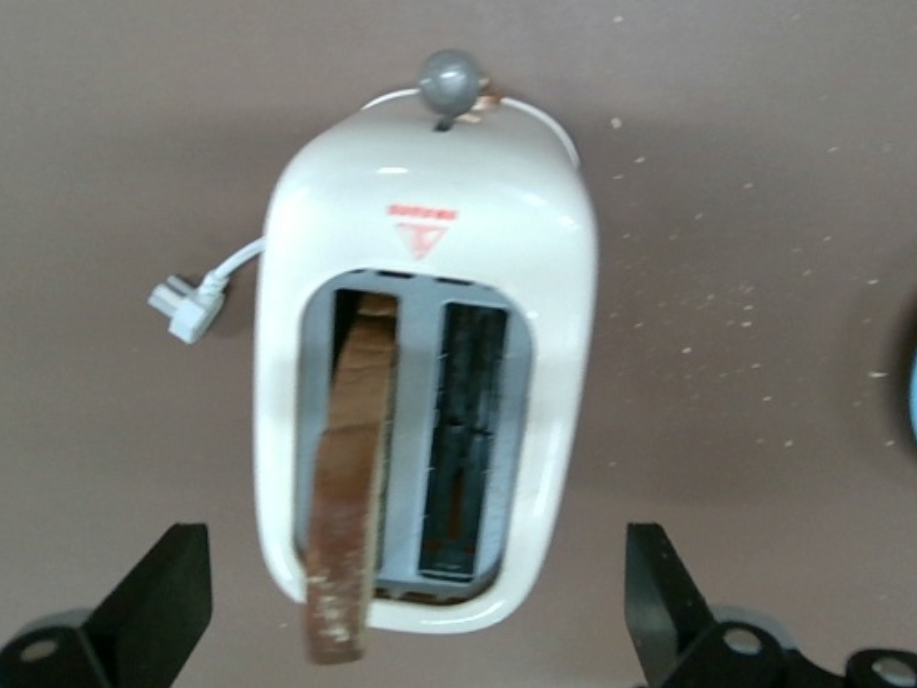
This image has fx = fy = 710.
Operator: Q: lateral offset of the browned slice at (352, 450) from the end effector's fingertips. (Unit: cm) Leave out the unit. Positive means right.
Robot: -2.5
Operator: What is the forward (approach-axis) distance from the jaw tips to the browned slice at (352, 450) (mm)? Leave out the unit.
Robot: 60
